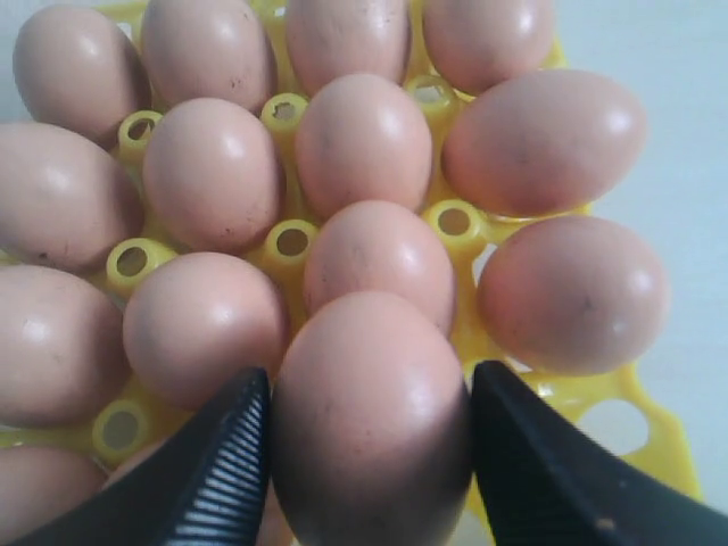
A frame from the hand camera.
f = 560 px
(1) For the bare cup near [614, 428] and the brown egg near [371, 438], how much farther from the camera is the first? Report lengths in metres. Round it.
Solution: 0.09 meters
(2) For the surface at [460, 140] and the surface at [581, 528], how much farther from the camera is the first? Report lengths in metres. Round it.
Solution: 0.10 meters
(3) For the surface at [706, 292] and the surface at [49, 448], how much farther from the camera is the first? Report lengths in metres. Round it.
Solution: 0.06 meters
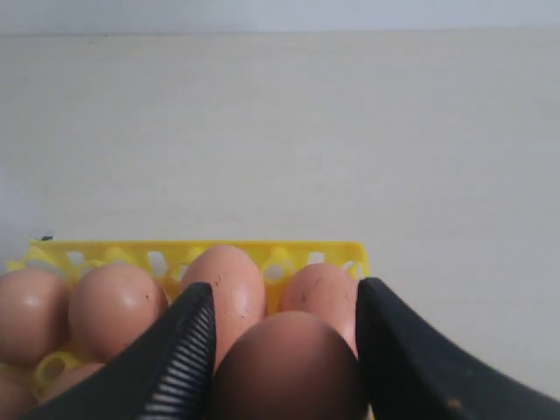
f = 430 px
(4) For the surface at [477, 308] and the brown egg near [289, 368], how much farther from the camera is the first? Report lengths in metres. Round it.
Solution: 0.17 meters
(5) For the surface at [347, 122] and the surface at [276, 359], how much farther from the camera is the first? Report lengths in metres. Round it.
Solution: 0.28 meters
